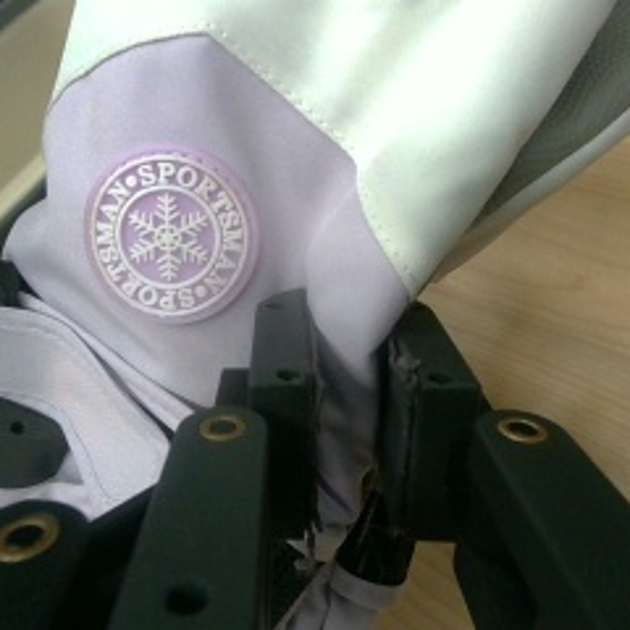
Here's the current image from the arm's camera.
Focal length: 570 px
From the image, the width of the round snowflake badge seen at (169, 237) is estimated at 2.6 cm.
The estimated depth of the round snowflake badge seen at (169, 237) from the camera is 8.8 cm.
